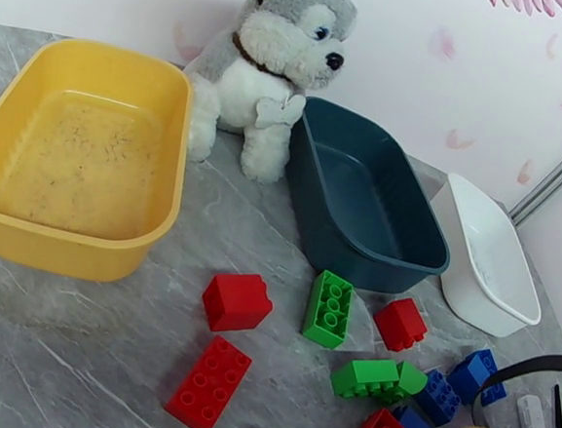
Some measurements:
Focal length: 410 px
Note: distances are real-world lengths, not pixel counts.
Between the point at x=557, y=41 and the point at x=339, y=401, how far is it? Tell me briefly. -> Around 26.0 inches.
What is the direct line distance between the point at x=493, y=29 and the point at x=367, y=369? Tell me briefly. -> About 21.0 inches.
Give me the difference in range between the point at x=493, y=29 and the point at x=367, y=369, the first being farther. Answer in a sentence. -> The point at x=493, y=29 is 8.5 inches farther back.
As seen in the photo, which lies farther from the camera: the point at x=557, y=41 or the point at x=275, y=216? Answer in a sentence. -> The farther one is the point at x=557, y=41.
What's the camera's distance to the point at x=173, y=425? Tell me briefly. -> About 9.2 inches from the camera.
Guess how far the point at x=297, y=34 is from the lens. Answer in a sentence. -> It's roughly 12.6 inches from the lens.
